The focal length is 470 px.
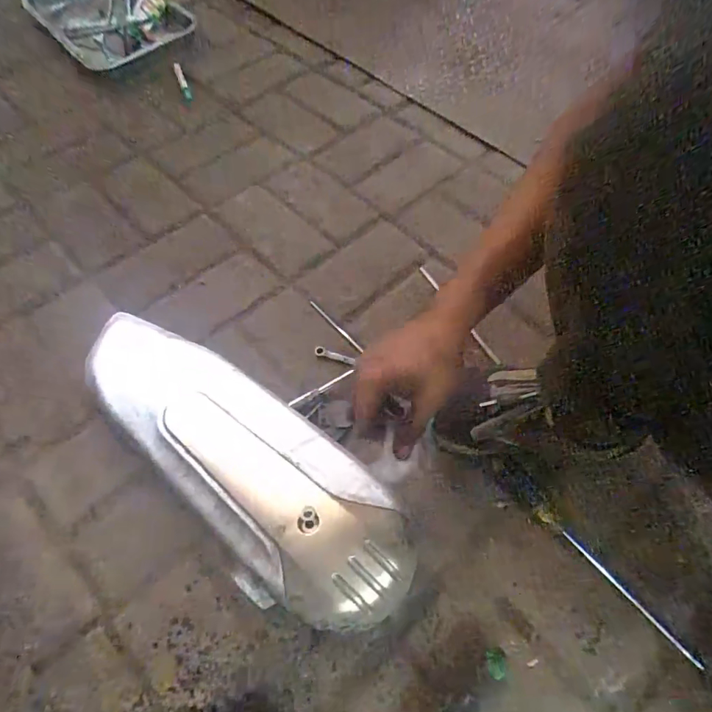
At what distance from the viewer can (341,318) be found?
694mm

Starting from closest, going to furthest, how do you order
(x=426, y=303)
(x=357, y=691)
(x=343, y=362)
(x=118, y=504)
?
(x=357, y=691), (x=118, y=504), (x=343, y=362), (x=426, y=303)

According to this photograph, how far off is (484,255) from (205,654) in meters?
0.629

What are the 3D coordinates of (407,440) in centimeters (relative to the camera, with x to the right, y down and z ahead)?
(5.0, 8.2, 45.2)

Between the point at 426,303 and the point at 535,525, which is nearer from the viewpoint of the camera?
the point at 535,525

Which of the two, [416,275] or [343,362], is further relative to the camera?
[416,275]

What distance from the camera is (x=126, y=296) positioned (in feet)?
2.291

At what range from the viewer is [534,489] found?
0.546 metres

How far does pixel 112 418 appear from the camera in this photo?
58.4 cm

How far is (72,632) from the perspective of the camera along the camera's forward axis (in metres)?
0.474

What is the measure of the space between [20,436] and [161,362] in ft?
0.592

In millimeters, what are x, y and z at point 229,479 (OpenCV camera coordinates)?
(-134, 132, 497)

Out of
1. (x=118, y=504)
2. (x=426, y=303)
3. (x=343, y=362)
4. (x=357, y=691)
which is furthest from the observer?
(x=426, y=303)

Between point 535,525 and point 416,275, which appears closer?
point 535,525

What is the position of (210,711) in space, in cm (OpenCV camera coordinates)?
(-14.0, 34.2, 44.8)

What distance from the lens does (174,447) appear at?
0.513 meters

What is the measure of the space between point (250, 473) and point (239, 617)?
0.480 feet

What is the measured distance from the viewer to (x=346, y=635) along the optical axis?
0.491m

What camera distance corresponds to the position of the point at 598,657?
493 mm

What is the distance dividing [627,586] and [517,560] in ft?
0.385

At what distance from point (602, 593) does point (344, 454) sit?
322mm

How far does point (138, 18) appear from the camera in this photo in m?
1.078

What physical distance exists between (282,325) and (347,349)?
0.101 metres
